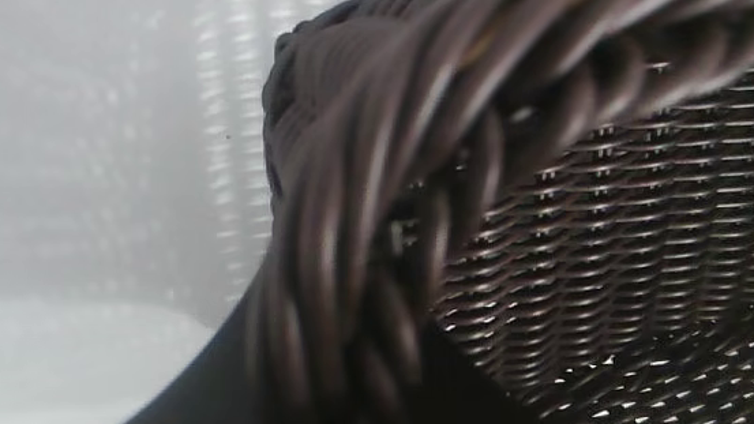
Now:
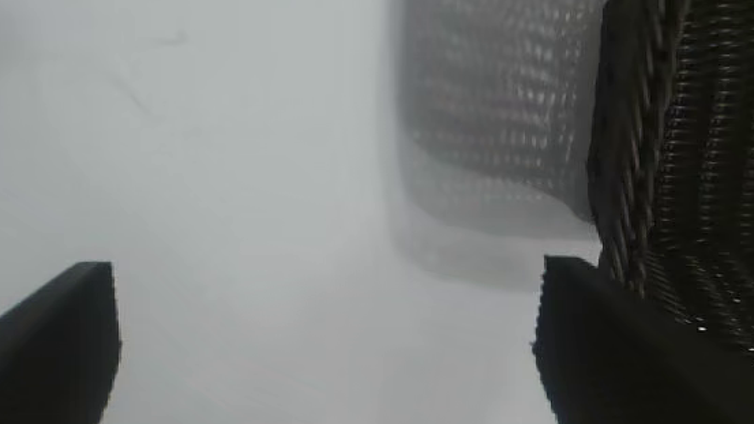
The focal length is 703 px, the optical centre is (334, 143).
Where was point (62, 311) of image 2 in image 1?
on the gripper
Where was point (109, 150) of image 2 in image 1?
out of view
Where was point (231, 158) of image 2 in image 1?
out of view
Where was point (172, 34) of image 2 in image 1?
out of view
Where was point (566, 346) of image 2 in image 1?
on the gripper
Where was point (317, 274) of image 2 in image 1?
out of view
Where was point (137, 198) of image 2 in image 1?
out of view
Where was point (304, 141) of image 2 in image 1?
out of view
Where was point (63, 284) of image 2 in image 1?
on the gripper
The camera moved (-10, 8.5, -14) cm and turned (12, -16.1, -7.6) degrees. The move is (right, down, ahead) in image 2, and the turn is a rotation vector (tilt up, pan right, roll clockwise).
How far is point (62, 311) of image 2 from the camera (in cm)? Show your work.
Match in image 1: it moves with the camera, so can't triangulate
Estimated depth ≈ 9.3 cm
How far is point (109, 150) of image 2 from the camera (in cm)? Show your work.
Match in image 1: out of view, so can't triangulate
Estimated depth ≈ 34.8 cm
